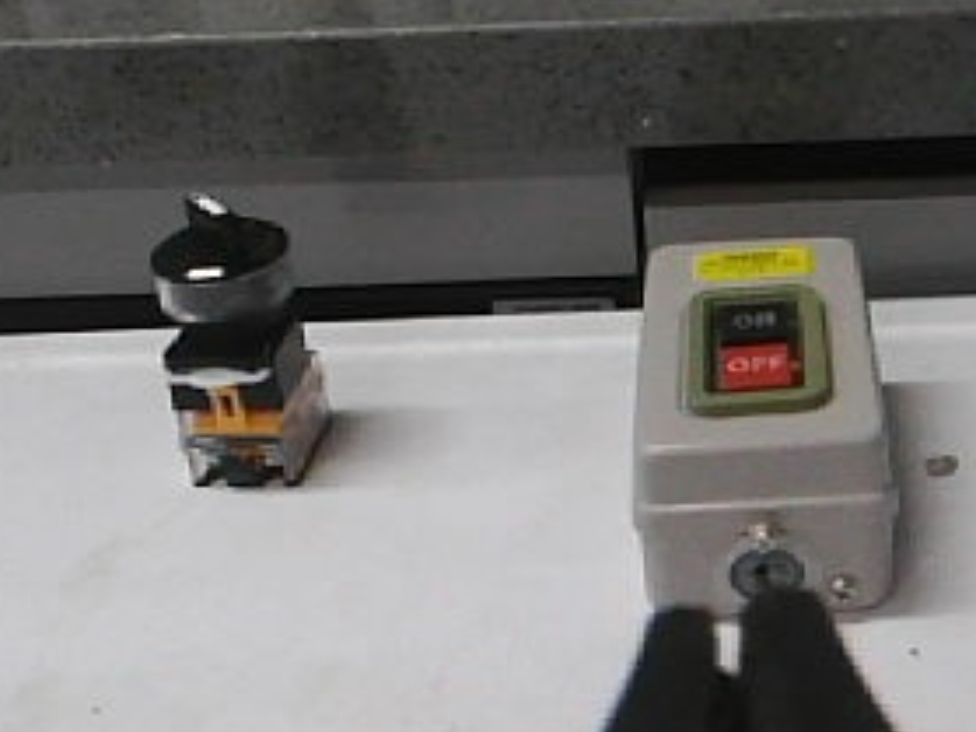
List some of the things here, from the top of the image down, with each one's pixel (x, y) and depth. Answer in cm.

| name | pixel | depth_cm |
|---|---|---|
| small black orange device | [243, 376] | 43.8 |
| gray switch box | [760, 453] | 37.6 |

